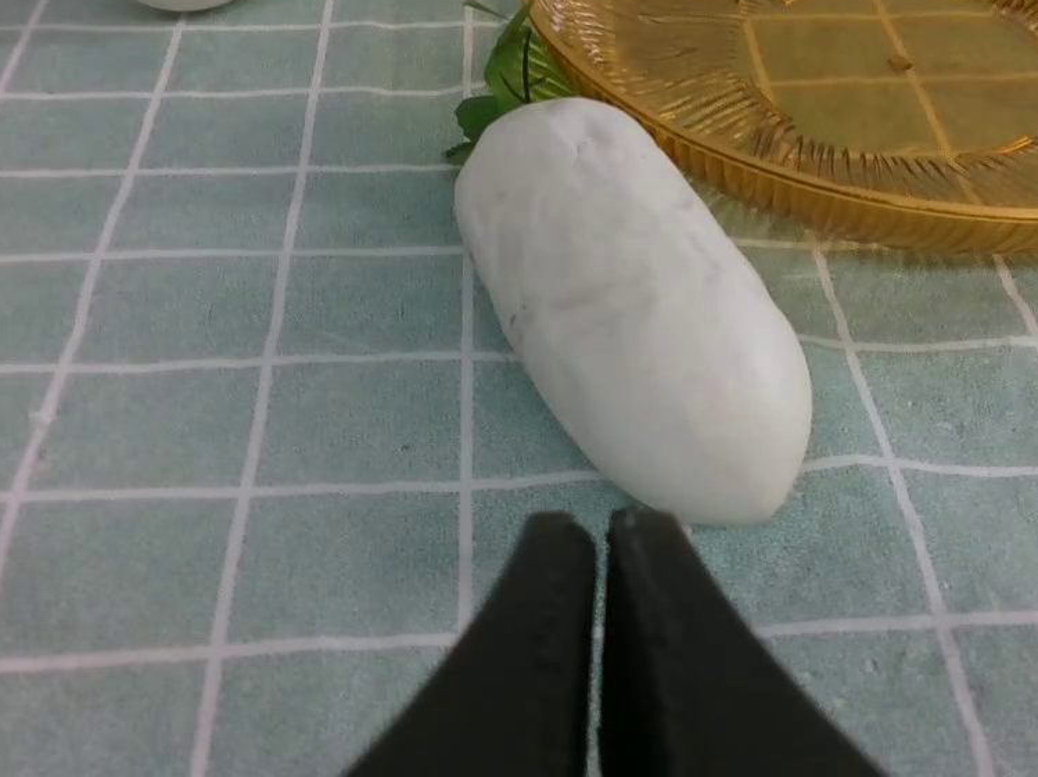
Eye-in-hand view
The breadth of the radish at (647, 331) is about 5.1 cm.
